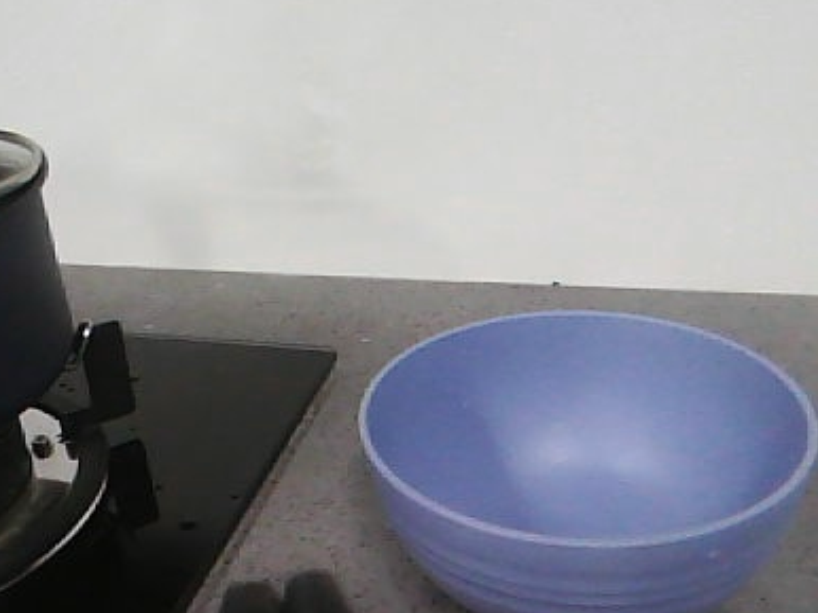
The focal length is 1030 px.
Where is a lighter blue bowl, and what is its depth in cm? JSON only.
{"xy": [588, 474], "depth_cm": 41.6}
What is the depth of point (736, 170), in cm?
55.4
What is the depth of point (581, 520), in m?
0.406
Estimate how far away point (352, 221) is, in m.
0.633
